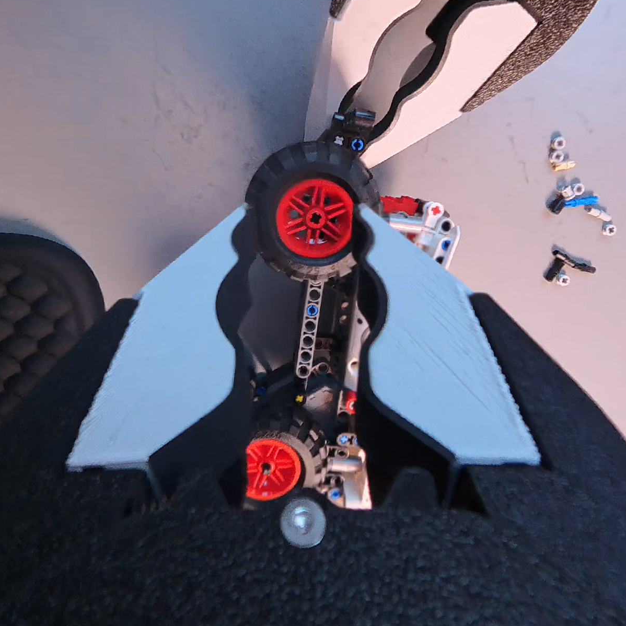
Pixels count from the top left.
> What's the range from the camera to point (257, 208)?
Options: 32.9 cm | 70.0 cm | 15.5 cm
15.5 cm
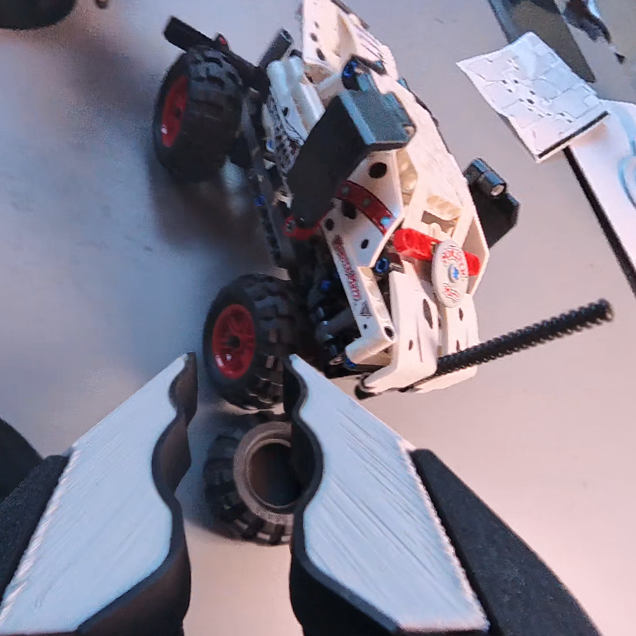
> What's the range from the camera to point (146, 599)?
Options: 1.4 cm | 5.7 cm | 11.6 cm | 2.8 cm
5.7 cm
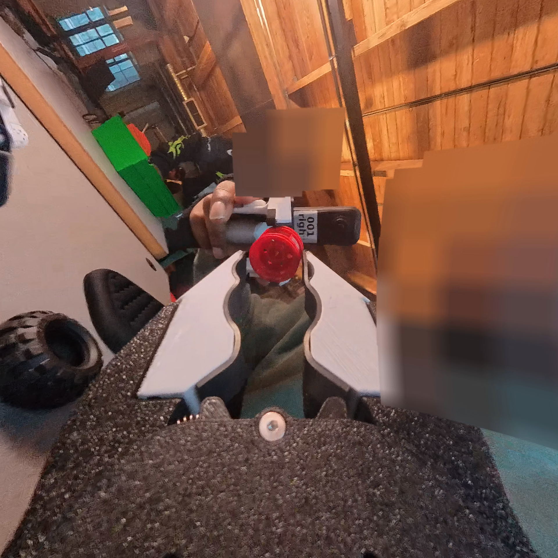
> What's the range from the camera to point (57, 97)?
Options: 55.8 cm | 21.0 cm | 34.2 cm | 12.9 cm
55.8 cm
